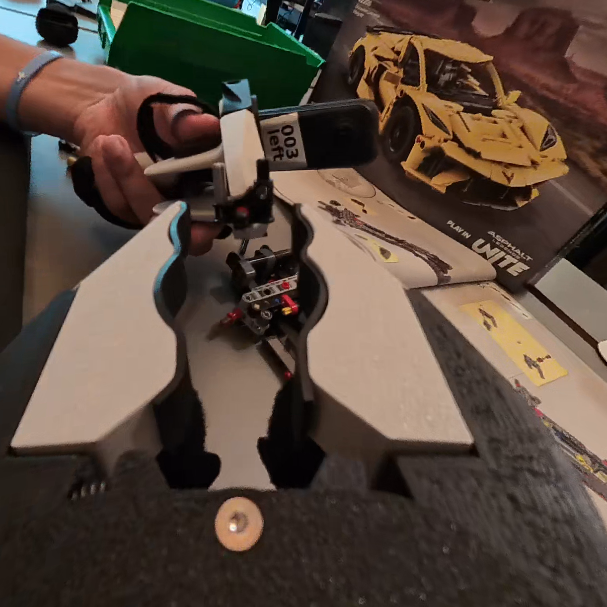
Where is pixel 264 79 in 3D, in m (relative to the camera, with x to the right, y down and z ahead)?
(-0.057, -0.322, 0.524)

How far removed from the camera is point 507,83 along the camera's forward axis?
0.416 meters

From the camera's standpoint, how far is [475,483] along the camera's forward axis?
0.216ft

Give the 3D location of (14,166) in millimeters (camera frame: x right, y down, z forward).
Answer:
(-206, -99, 246)

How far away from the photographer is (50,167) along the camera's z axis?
290mm

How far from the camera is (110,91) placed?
0.816 feet

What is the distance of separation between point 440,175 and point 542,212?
0.360ft

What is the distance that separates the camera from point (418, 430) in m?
0.071

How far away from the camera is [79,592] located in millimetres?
46

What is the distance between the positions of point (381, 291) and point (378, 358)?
2.0cm

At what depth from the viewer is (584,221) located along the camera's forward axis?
41.1 cm

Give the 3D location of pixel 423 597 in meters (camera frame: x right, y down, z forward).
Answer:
(0.012, 0.031, 0.051)

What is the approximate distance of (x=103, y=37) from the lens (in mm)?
452

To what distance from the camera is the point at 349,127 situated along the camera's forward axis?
0.261 meters
